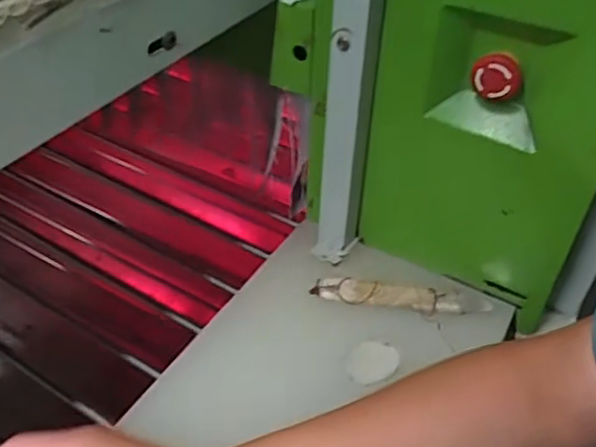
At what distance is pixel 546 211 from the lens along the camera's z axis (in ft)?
1.725

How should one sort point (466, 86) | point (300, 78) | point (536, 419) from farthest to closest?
point (300, 78) → point (466, 86) → point (536, 419)

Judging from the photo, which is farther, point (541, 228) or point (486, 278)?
point (486, 278)

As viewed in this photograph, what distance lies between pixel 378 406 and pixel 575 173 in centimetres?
23.6

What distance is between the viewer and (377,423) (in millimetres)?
434

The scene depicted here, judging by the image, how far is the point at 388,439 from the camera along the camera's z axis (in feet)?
1.398

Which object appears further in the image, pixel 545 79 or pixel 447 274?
pixel 447 274

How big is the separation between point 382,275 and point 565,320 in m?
0.197

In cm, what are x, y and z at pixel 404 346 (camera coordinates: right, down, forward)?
(9.6, 11.2, 56.5)

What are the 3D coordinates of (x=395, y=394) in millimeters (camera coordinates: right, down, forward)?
(70, 123, 450)

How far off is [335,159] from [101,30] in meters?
0.258

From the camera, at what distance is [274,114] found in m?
0.634

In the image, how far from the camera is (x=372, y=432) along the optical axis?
16.93 inches

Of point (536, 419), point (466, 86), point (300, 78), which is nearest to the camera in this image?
point (536, 419)

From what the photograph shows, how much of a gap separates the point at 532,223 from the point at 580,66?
0.151 metres

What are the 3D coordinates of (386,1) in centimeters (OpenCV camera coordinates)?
(6.8, -17.1, 47.6)

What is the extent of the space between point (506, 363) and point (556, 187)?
0.156 meters

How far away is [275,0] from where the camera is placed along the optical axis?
52.4 cm

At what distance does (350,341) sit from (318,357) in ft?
0.108

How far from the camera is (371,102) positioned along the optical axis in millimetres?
540

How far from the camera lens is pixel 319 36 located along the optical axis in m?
0.537

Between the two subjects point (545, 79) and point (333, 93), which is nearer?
point (545, 79)

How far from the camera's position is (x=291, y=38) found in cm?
54.4
